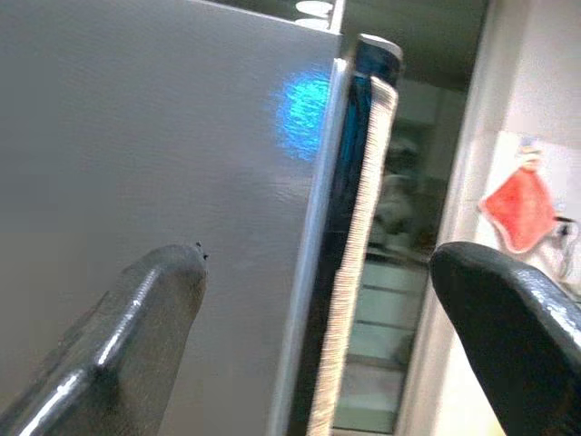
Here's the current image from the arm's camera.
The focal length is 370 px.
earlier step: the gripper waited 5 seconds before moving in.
Compute the norm of the vector from the spot at (316, 227) to the fridge door at (136, 164). Give it in mm. ~123 mm
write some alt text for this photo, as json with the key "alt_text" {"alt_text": "two dark gripper fingers on either side of the edge of a smooth grey door"}
how far past the spot at (177, 322) is the fridge door at (136, 164), depth-wise
Give it in mm. ~154 mm
Could you estimate how far the spot at (291, 415) is from the camera in mm? ~266 mm
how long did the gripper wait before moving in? 5 seconds
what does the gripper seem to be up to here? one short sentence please it seems to be opening or closing a door by its edge.
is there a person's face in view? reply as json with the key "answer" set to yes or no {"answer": "no"}
